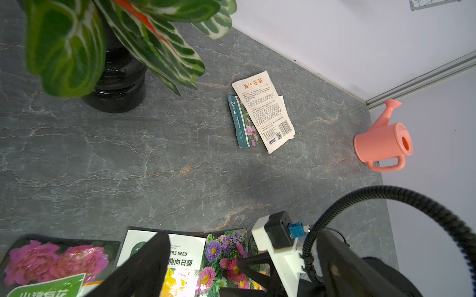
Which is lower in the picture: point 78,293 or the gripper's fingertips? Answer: Point 78,293 is lower in the picture.
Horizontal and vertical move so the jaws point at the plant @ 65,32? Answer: Translate 7 cm to the left and 10 cm up.
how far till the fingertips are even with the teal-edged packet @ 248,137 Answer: Roughly 27 cm ahead of the tips.
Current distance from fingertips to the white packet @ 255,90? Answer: The white packet @ 255,90 is 36 cm away.
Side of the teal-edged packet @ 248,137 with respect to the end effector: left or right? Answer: That's right.
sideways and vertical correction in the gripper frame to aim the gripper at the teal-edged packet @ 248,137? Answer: To line the gripper up with the teal-edged packet @ 248,137 in its own frame, it should move 2 cm to the right and 6 cm down.
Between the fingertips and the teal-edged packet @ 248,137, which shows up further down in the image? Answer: The fingertips are further down in the image.
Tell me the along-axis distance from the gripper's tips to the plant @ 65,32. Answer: It's 2 cm.
